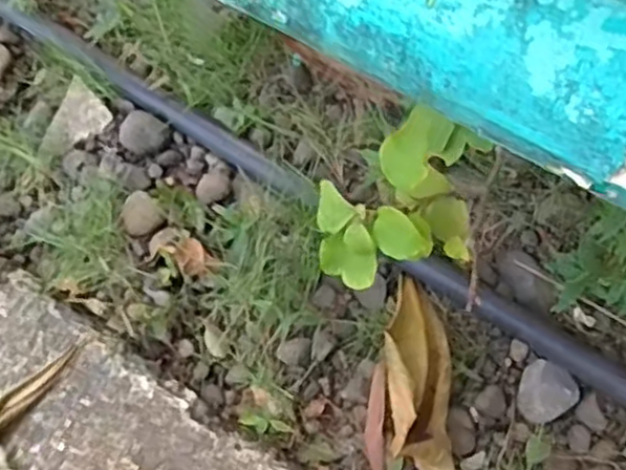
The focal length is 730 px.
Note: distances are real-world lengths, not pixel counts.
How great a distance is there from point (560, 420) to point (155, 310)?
0.339 metres

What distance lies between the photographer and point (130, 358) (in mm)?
576

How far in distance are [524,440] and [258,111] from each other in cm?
36.8

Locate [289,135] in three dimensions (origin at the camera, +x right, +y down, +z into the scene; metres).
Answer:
(-0.020, -0.090, 0.676)

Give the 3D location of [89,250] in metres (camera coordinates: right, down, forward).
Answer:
(-0.184, 0.013, 0.629)

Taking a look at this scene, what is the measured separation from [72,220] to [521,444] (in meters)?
0.417

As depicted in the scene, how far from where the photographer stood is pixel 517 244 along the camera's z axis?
2.026 feet

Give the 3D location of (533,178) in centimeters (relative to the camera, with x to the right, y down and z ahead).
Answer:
(19.2, -4.9, 62.1)

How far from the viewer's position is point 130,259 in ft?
2.090

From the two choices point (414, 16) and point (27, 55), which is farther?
point (27, 55)

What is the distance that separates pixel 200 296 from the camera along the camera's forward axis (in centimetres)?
60.7

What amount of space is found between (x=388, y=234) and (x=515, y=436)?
0.316 metres

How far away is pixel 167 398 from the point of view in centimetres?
55.1

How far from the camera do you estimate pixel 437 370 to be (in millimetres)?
539

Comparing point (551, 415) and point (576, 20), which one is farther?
point (551, 415)

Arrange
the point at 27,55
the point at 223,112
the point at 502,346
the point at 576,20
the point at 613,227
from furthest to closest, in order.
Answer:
1. the point at 27,55
2. the point at 223,112
3. the point at 502,346
4. the point at 613,227
5. the point at 576,20

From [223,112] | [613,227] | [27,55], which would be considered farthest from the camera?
[27,55]

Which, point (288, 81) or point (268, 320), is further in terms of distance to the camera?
point (288, 81)

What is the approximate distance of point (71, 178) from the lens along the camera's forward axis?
0.677 meters

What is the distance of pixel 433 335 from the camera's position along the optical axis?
1.821 feet

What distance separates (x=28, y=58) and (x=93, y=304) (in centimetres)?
28.6

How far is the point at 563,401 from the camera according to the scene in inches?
21.29

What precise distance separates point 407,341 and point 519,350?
0.101 metres
